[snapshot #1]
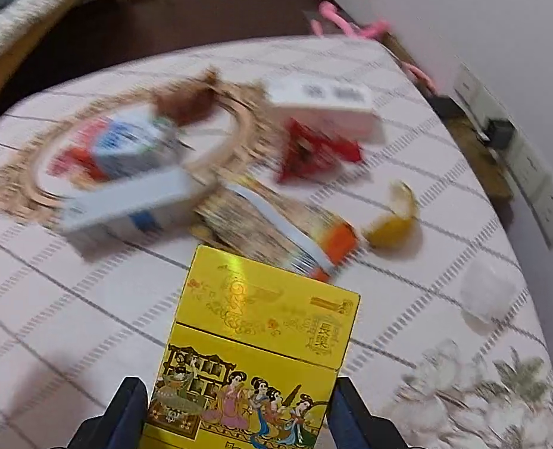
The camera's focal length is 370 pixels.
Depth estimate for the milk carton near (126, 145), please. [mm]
approx. 286 mm

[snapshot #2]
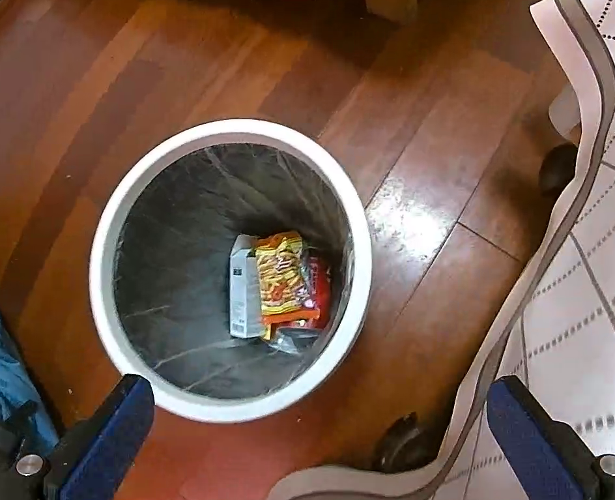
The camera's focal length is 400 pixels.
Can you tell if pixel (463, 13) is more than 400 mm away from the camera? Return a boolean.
true

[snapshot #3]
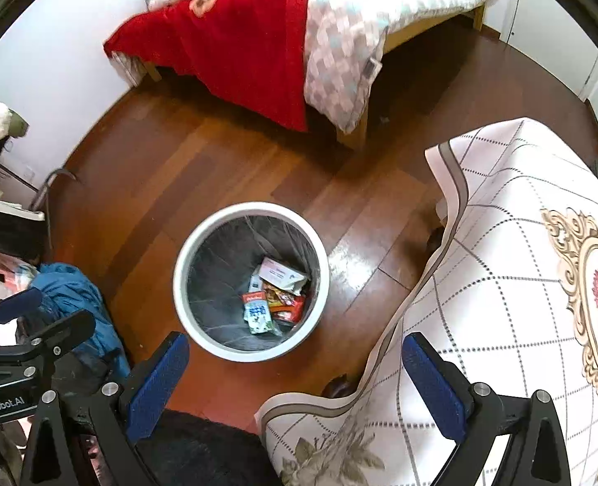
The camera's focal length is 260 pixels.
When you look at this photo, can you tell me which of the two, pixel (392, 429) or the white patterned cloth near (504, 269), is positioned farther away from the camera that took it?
the white patterned cloth near (504, 269)

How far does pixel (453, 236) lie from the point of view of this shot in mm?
approx. 312 mm

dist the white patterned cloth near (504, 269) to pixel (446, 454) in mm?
approx. 150 mm

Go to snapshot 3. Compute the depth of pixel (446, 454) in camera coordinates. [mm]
approx. 113 mm

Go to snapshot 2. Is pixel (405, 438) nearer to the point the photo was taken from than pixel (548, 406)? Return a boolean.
false

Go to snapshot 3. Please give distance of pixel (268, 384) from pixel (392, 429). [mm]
approx. 470 mm

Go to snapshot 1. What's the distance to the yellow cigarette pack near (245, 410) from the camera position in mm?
approx. 96 mm

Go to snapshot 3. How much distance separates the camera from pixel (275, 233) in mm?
approx. 443 mm

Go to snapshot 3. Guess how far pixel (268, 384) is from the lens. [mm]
approx. 533 mm

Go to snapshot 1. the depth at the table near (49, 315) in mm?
approx. 229 mm

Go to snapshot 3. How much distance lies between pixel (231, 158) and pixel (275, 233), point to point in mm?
approx. 469 mm

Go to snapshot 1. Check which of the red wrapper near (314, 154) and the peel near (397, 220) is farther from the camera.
the red wrapper

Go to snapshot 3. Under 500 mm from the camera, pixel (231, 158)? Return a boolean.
false

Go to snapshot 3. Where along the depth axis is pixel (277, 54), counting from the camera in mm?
approx. 481 mm

